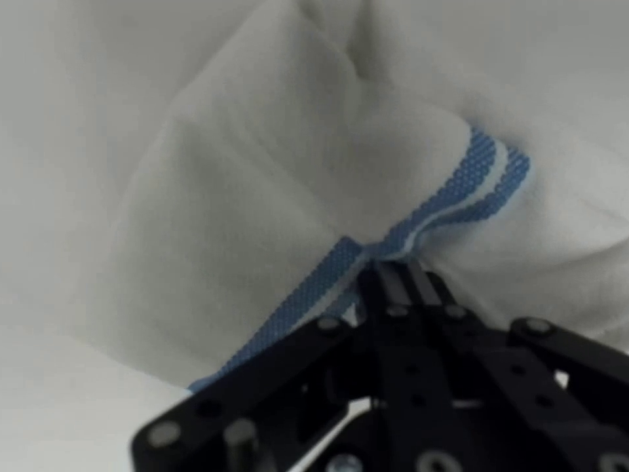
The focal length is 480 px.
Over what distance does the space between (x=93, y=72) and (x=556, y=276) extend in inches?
6.18

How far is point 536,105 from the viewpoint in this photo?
0.144 m

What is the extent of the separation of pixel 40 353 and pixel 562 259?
20.4 centimetres

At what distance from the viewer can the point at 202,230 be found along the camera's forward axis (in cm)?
15.8

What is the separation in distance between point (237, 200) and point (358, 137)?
43mm

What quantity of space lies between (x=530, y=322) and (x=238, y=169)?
0.310 feet

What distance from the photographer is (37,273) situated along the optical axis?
0.178 meters

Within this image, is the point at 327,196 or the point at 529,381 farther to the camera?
the point at 327,196

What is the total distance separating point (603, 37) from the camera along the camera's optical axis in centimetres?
13.4

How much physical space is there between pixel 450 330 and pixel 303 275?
57mm

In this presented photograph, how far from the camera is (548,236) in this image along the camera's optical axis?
15.2cm

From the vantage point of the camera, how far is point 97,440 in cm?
23.1

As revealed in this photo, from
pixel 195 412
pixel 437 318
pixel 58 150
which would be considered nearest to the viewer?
pixel 195 412

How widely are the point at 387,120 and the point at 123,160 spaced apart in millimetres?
84

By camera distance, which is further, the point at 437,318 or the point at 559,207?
the point at 559,207

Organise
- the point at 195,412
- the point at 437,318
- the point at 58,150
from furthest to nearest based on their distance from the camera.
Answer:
the point at 58,150, the point at 437,318, the point at 195,412

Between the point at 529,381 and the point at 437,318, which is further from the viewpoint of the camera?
the point at 437,318

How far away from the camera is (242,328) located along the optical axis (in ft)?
0.568

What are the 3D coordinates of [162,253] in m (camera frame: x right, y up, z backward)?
(-0.052, -0.006, -0.162)

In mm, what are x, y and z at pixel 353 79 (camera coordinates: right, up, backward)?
(11, 45, -140)

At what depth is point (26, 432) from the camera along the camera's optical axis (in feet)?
0.745

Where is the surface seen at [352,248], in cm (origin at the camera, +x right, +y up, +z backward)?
(1.3, -0.4, -16.0)

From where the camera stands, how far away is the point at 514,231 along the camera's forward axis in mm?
152
